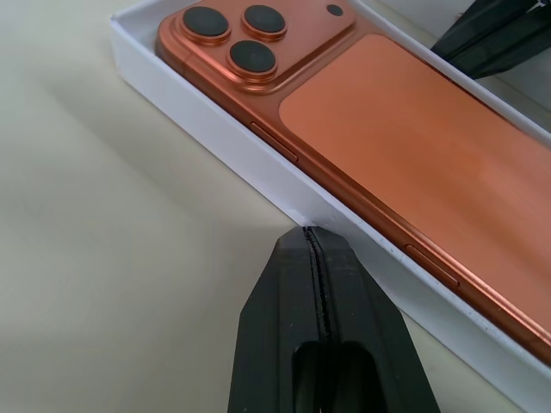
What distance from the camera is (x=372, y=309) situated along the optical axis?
6.2 cm

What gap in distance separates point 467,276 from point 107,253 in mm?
93

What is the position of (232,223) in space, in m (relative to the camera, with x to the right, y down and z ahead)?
(-0.012, 0.004, 0.100)

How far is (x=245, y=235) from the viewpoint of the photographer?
100mm

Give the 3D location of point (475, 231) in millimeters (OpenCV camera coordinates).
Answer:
(54, 6, 91)

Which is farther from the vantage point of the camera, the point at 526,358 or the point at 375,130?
the point at 375,130

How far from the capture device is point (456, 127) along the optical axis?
0.365ft

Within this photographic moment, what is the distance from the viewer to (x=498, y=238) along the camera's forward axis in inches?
3.61

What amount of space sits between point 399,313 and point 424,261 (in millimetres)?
29

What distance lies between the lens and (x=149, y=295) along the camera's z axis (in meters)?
0.085

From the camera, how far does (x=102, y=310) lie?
3.22 inches

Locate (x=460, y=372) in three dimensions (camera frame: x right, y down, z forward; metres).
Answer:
(0.052, 0.047, 0.095)

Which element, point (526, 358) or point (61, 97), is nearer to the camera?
point (526, 358)

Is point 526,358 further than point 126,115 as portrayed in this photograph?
No

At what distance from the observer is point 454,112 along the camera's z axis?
0.115m

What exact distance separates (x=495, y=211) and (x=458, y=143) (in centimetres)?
2.5

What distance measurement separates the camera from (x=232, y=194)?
0.343 ft

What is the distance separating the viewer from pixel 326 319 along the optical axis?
60 millimetres

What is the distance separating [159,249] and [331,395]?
0.056 m

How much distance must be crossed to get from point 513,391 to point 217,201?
9.6 cm

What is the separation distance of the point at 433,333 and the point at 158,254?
0.080 metres
